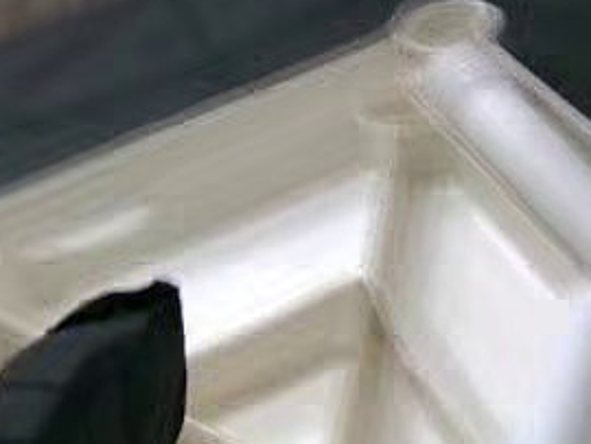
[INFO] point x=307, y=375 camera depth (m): 0.352
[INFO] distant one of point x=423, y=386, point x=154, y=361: point x=423, y=386
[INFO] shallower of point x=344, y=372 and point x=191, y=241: point x=344, y=372
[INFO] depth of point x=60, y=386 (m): 0.078
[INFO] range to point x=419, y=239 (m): 0.390
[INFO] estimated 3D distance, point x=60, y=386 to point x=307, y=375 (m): 0.278
